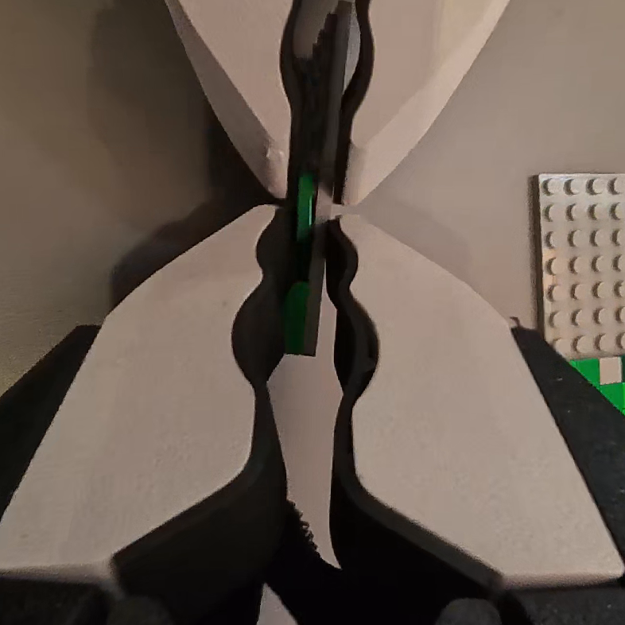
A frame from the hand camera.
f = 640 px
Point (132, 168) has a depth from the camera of 0.160 m.
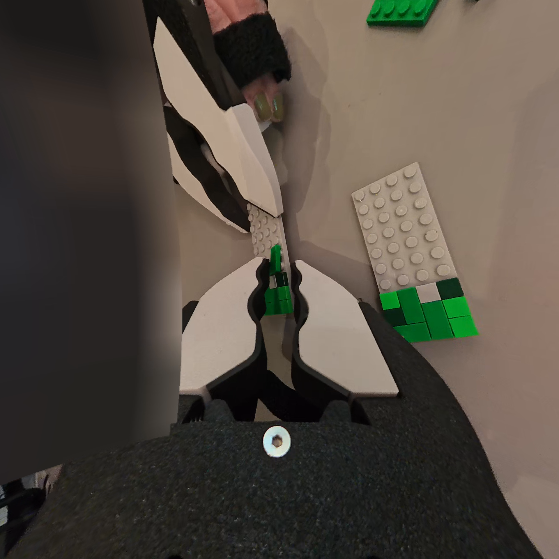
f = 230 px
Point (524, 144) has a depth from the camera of 0.091 m.
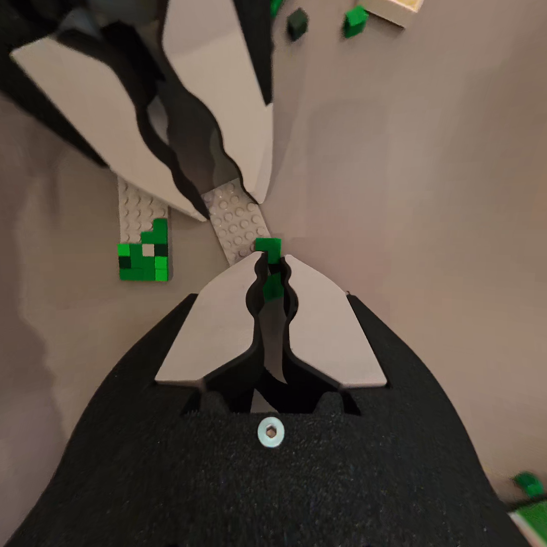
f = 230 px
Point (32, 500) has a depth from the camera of 0.178 m.
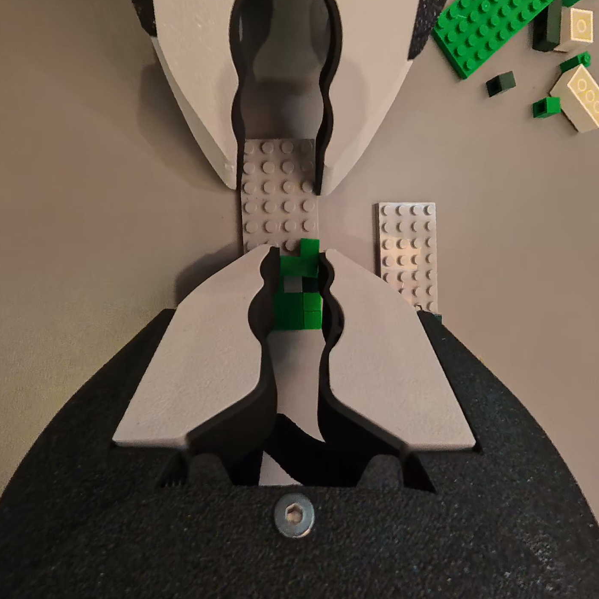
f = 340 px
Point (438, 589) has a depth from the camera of 0.045 m.
